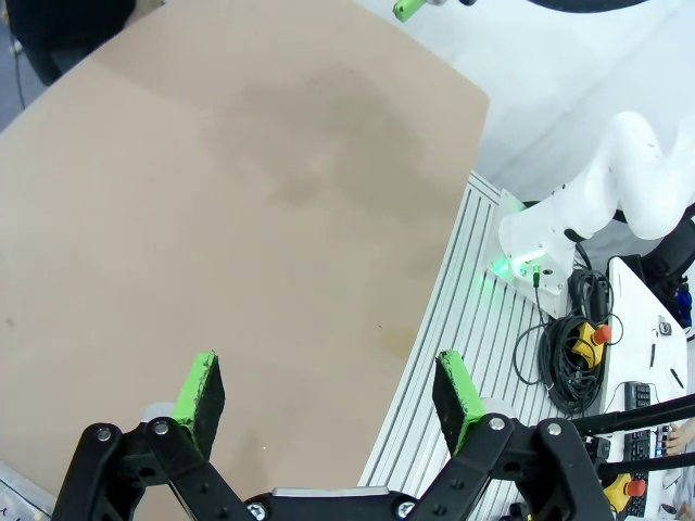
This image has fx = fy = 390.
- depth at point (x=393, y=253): 20.7 in
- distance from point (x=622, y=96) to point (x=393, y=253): 45.0 in
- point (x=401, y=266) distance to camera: 20.6 in
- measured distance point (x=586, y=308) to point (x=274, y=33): 35.7 in
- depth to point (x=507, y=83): 46.0 in
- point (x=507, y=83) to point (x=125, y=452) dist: 56.4 in
